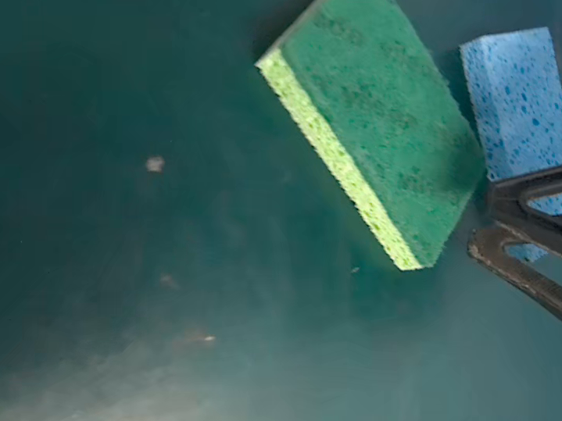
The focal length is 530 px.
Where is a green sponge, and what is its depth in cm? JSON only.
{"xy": [352, 76], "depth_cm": 21.5}
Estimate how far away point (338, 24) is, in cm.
21.2
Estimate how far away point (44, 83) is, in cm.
16.5
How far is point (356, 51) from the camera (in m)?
0.217
